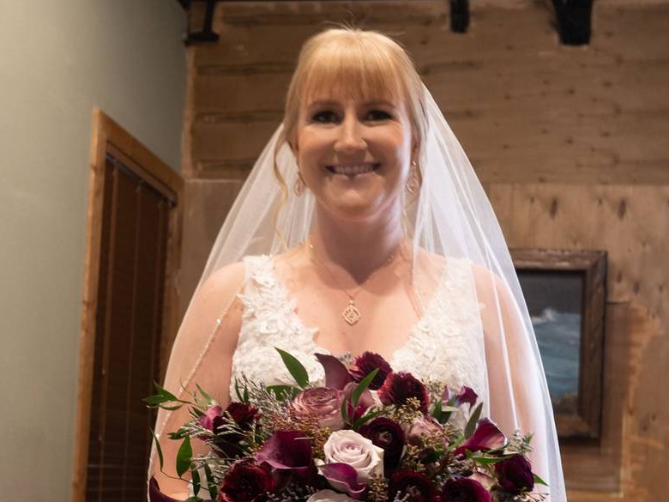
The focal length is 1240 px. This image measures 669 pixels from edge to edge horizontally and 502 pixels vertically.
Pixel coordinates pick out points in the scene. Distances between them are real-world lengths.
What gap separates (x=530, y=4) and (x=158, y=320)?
2.05 m

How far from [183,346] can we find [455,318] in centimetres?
48

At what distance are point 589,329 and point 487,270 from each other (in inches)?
111

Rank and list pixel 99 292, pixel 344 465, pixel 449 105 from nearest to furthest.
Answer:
pixel 344 465 → pixel 99 292 → pixel 449 105

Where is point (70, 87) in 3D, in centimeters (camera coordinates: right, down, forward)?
(-86, -53, 406)

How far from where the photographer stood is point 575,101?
514 cm

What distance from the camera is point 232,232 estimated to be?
2538 millimetres

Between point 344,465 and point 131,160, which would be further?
point 131,160

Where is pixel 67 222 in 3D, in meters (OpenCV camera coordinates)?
(-0.86, -0.09, 4.04)

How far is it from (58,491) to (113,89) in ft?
4.71

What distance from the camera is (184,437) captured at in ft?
5.53

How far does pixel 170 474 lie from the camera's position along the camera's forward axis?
2000 mm

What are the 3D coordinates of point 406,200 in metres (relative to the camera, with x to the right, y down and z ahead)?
(0.14, -0.10, 2.42)

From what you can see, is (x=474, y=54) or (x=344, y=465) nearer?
(x=344, y=465)

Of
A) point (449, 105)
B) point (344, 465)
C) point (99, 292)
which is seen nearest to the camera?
point (344, 465)

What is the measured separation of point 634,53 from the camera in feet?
16.9

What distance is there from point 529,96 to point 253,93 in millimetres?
1173

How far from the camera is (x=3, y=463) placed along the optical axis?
3535 millimetres

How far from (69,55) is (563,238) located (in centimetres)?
216

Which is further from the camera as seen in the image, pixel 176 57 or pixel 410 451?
pixel 176 57

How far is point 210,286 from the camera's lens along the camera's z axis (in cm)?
223

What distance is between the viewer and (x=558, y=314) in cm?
507

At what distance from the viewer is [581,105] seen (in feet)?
16.8
